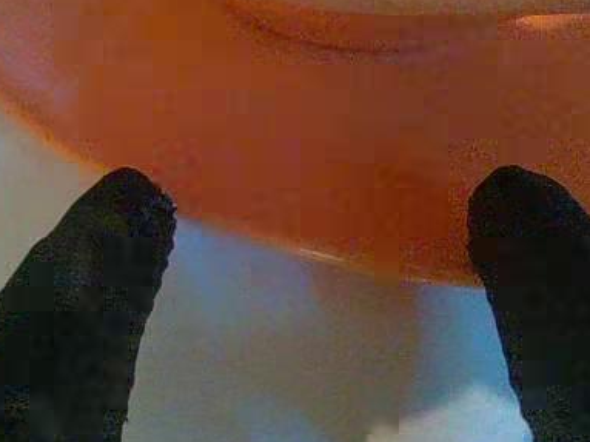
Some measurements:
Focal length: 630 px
[INFO] depth diff pixel (462, 376) - pixel (510, 279): 23 millimetres
[INFO] more remote of pixel (264, 362) and pixel (99, 253): Pixel (264, 362)
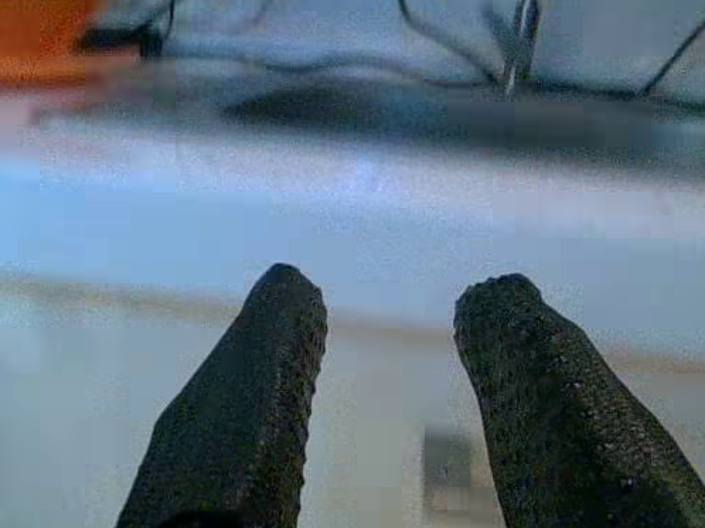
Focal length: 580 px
[INFO] more remote of the sink at pixel (395, 303) and pixel (493, 391): The sink at pixel (395, 303)
